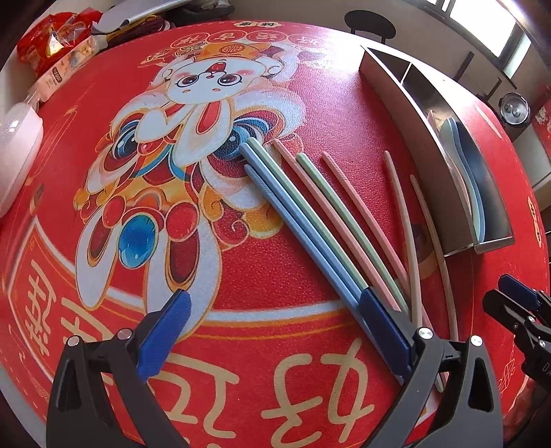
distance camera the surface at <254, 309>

116 millimetres

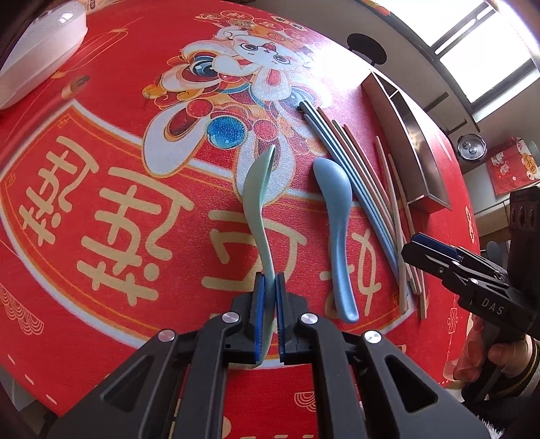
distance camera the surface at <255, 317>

82 millimetres

